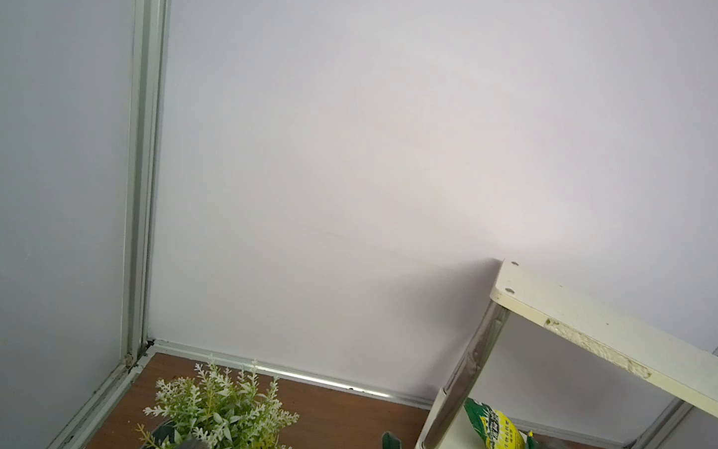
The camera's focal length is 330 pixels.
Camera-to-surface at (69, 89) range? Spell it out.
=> Three hundred seventy-nine millimetres
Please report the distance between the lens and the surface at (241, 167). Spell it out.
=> Five hundred forty-eight millimetres
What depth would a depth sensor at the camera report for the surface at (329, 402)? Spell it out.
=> Six hundred eight millimetres
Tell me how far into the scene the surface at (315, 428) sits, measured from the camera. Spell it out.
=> Five hundred fifty millimetres
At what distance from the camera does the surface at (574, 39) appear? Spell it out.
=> Five hundred five millimetres
